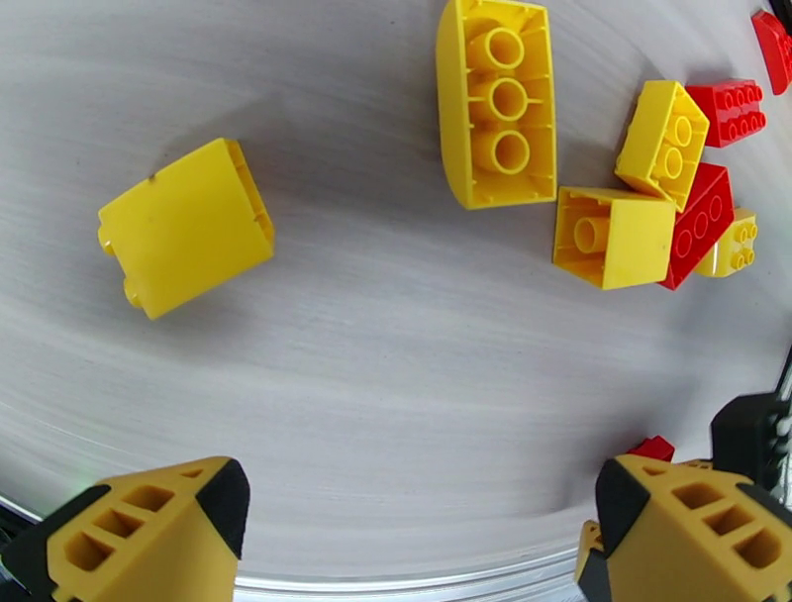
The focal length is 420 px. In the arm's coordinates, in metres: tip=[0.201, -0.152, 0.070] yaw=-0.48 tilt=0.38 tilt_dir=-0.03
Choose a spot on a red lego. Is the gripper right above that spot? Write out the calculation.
Red lego: pixel (730, 103)
Where the gripper would land: (353, 373)
Offset right in the picture ≈ 0.180 m
Offset up in the picture ≈ 0.121 m
Picture right, in the arm's axes = (cos(yaw), sin(yaw)) = (cos(-0.48), sin(-0.48)) = (0.887, -0.462)
Picture up, in the arm's axes = (-sin(yaw), cos(yaw)) = (0.462, 0.887)
Move = offset right × picture right + offset up × picture up = 0.180 × (0.887, -0.462) + 0.121 × (0.462, 0.887) = (0.216, 0.024) m
New position = tip + move = (0.201, -0.152) + (0.216, 0.024) = (0.417, -0.128) m
Length of the move = √(0.216² + 0.024²) = 0.217 m
Lined up (within 0.02 m)? 0.217 ≥ 0.02, so no
